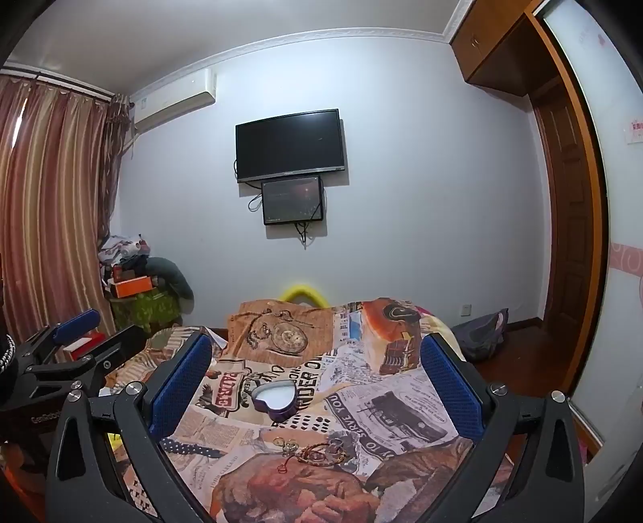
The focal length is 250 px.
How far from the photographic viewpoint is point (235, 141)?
5.216ft

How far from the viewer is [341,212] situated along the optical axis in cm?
159.0

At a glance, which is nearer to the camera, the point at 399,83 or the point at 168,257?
the point at 399,83

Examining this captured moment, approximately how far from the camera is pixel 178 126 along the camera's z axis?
1.620 m

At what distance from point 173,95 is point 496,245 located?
279.8 centimetres

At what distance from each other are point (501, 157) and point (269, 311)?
1.933 m

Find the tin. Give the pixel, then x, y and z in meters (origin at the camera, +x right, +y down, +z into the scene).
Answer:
[277, 400], at (-0.072, 0.272, 0.446)

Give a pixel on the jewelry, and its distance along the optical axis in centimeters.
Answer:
(314, 449), 30.0 centimeters

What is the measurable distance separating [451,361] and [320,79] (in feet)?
6.356

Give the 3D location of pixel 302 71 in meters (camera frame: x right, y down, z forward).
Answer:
(-0.081, -1.453, 1.432)

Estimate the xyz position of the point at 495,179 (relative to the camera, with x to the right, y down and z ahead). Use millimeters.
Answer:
(1349, -643, 1393)

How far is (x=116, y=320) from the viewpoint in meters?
1.450

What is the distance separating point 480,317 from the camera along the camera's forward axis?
159.0cm

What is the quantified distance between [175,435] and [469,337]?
5.448ft

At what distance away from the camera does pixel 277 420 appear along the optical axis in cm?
41.7

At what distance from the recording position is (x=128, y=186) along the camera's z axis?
176.0 cm

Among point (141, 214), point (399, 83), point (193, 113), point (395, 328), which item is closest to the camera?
point (395, 328)

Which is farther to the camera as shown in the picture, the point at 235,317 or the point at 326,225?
the point at 326,225

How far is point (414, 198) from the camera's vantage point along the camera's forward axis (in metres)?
1.512
